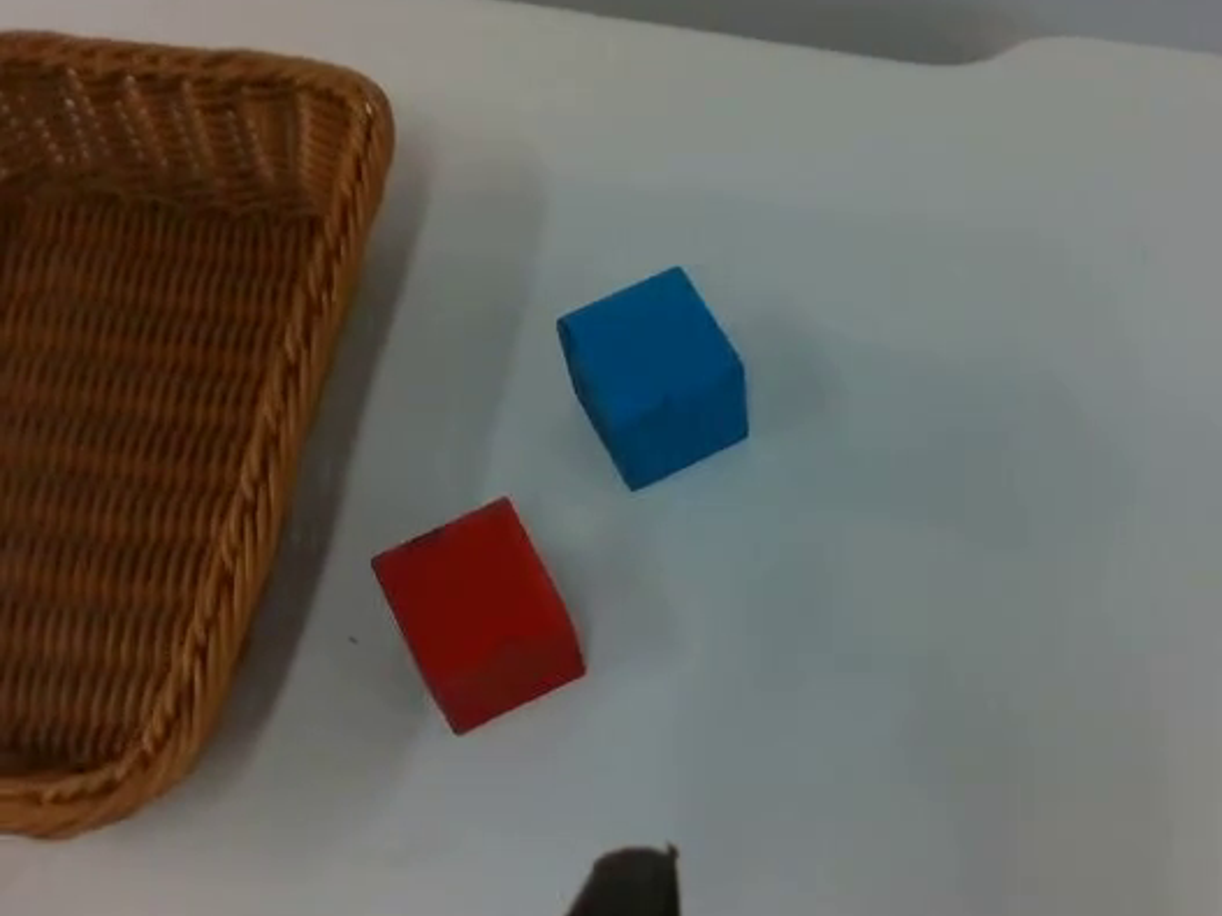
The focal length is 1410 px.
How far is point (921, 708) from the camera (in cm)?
47.4
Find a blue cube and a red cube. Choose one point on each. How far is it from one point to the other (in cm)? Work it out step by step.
Blue cube: pixel (652, 362), depth ~ 47.9 cm
Red cube: pixel (471, 592), depth ~ 44.4 cm
Difference across the image ~ 9.5 cm
Depth difference = 47.9 - 44.4 = 3.5 cm
Distance = sqrt(difference across the image**2 + depth difference**2) = sqrt(9.5**2 + 3.5**2) = 10.1 cm
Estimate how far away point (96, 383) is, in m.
0.528
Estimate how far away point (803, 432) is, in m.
0.522
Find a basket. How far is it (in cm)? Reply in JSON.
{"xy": [193, 193], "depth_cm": 56.1}
